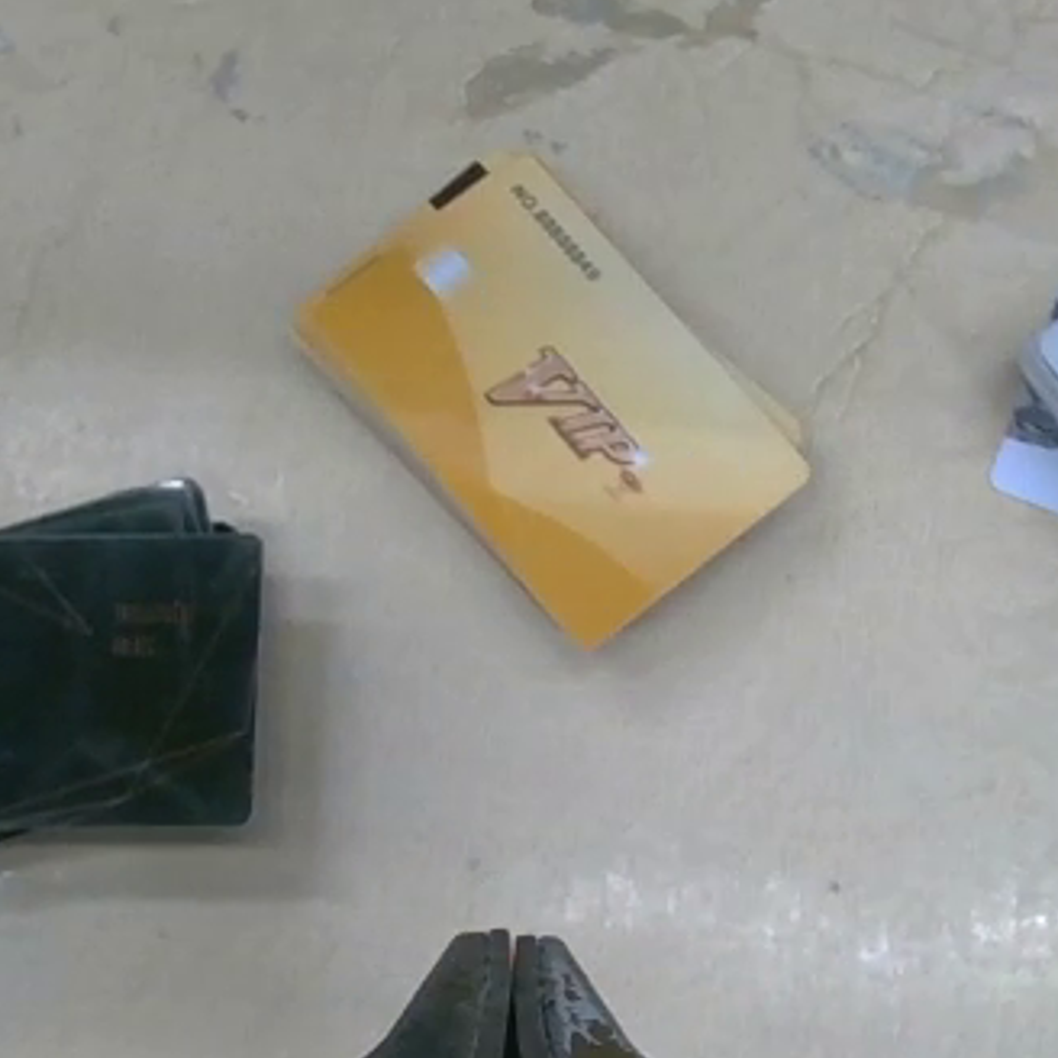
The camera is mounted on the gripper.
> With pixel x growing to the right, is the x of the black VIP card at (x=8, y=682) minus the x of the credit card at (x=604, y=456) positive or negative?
negative
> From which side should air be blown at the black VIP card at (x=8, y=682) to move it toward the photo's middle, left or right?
left
